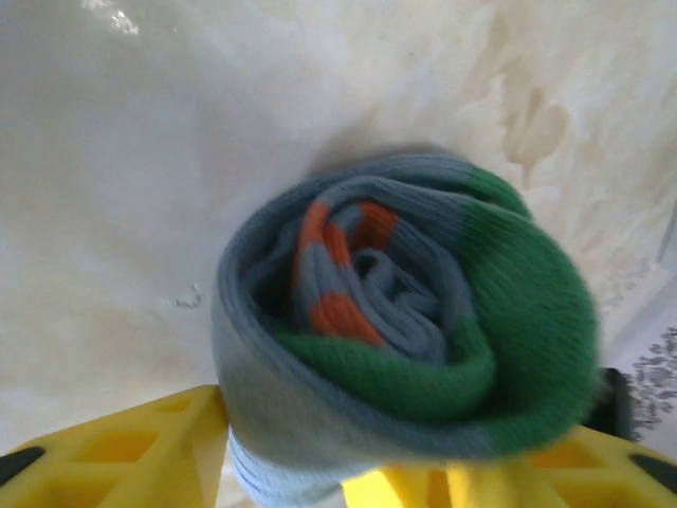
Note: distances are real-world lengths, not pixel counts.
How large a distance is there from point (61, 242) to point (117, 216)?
0.034 ft

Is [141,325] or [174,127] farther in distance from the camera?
[141,325]

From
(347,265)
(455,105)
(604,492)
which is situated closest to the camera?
(604,492)

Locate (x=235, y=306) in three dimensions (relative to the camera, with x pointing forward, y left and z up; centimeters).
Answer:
(7.7, 1.8, -0.9)

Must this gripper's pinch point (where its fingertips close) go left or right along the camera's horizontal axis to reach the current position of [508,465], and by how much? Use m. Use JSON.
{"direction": "right", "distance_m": 0.026}

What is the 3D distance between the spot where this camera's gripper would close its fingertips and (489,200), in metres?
0.067

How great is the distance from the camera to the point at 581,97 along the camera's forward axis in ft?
0.487

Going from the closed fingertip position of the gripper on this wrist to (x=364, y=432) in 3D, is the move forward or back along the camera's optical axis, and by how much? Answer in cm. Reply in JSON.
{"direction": "back", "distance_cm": 3.1}

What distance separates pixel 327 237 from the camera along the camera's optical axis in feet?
0.276

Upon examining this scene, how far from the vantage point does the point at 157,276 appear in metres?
0.089

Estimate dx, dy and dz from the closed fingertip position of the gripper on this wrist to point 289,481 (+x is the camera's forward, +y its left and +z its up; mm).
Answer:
(9, 11, -21)

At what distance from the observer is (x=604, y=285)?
354 mm

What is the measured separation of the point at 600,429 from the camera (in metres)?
0.136

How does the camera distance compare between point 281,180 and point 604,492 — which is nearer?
point 604,492

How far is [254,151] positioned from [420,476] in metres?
0.092

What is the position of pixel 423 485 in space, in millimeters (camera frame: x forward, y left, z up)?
(109, -24, -60)

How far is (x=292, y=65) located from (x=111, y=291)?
58mm

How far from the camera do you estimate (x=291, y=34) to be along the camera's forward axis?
7.5 centimetres

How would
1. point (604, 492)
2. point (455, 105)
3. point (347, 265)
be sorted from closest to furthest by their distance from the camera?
point (604, 492) < point (347, 265) < point (455, 105)

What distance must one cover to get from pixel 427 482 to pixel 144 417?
0.076 meters

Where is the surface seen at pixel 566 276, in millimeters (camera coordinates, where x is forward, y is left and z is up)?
(67, -38, -3)

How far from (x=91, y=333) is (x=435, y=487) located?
0.093 m

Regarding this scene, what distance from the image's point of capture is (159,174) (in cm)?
7.6

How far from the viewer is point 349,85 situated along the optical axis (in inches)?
3.49

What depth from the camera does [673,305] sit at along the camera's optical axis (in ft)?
2.045

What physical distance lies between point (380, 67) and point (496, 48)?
39mm
